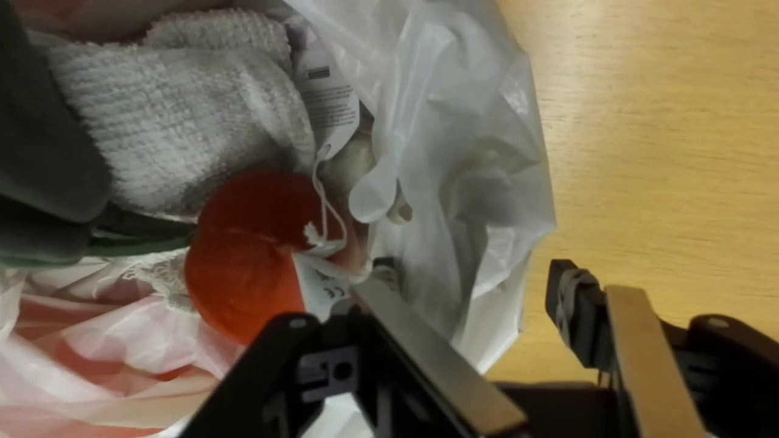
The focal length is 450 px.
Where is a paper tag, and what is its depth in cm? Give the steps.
Position in the image: (331, 99)
Opposite edges: (309, 41), (345, 143)
Size in pixels = sqrt((345 - 309)^2 + (143 - 41)^2) = 108 px
True size ≈ 4.8 cm
Depth = focal length * true size / size in pixels = 450 * 4.8 / 108 = 20.0 cm
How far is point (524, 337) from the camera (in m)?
0.329
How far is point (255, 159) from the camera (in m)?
0.197
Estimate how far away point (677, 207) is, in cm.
26.5
